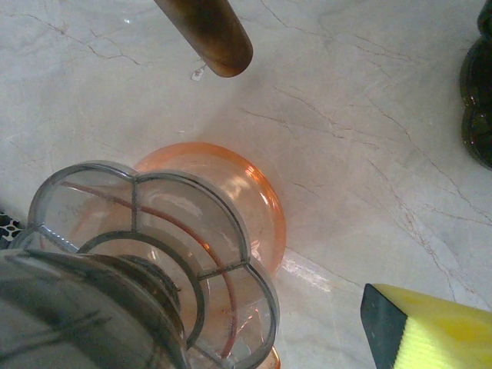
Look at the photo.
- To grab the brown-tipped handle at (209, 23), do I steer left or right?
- left
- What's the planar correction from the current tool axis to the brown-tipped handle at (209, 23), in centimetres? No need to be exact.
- 1 centimetre left, 8 centimetres up
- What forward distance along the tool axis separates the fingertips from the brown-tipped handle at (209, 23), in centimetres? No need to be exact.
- 5 centimetres
